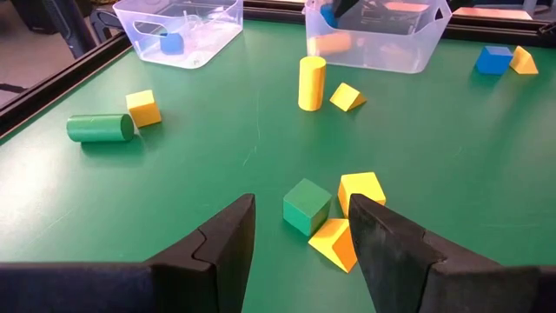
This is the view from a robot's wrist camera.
width of the green cube at <306, 206> less than 3 inches? yes
which direction does the green cube at <306, 206> need to be dragged to reach the green cylinder, right or left? left
With respect to the green cylinder, does the green cube at <306, 206> appear down or up in the frame? down
